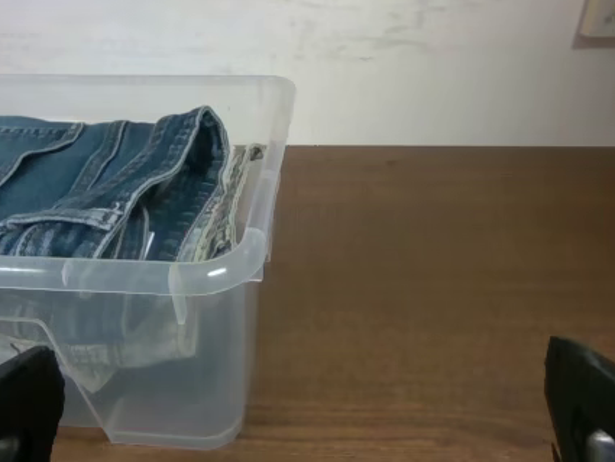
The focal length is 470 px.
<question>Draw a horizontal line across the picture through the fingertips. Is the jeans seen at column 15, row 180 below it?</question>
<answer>no</answer>
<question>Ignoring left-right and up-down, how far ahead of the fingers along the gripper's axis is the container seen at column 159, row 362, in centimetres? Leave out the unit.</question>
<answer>10.3</answer>
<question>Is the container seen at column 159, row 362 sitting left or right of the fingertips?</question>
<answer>left</answer>
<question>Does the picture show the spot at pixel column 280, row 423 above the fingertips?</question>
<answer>no</answer>
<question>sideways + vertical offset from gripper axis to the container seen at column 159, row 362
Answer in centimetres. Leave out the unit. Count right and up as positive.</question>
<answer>[-6.1, -9.7]</answer>
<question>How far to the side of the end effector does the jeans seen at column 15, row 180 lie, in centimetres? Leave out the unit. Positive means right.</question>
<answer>-17.1</answer>
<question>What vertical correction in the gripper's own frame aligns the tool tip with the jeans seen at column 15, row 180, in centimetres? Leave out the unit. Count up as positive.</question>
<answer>-4.0</answer>
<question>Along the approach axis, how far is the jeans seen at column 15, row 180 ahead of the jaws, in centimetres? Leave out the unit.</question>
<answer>20.0</answer>
